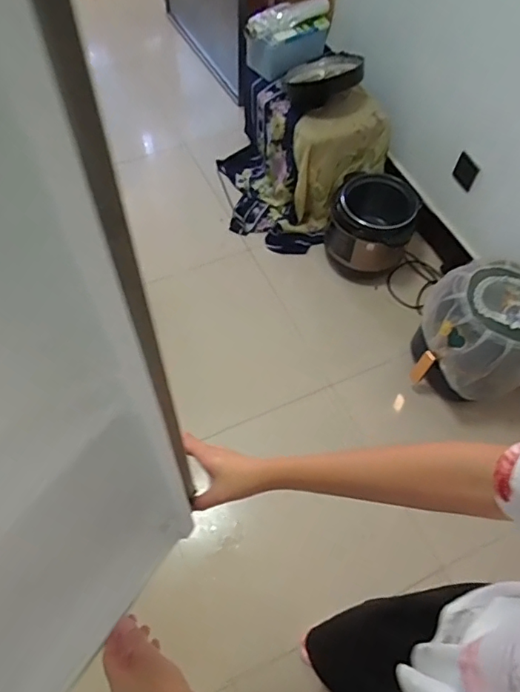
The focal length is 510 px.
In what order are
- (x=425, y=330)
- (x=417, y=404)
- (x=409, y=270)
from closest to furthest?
(x=425, y=330) → (x=417, y=404) → (x=409, y=270)

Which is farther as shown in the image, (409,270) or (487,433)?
(409,270)

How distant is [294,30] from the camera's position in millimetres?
1599

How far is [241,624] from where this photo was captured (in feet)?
4.007

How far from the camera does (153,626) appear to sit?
46.67 inches

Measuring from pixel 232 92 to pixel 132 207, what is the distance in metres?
0.936

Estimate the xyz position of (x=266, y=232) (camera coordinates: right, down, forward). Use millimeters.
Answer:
(23, -382, 1807)

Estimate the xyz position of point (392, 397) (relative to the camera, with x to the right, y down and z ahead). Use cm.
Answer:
(41.5, 16.3, 157.2)

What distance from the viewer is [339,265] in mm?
1691

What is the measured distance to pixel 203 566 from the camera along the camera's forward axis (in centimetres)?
125.9

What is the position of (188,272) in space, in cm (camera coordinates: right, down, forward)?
(-23.8, -23.8, 174.5)

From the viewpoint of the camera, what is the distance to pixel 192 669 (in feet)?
3.816

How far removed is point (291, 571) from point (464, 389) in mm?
666

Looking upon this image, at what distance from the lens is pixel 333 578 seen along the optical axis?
124.7cm

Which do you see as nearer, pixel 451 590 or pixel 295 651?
pixel 451 590

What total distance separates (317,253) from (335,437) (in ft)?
2.105

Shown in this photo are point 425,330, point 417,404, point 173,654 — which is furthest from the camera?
point 417,404

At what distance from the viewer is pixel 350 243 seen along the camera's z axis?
157.8 centimetres

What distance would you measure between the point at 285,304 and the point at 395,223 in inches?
17.36

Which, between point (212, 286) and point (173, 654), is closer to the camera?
point (173, 654)

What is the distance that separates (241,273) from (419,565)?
1.062 m

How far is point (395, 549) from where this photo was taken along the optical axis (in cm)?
124.1

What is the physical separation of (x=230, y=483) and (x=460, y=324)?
931mm
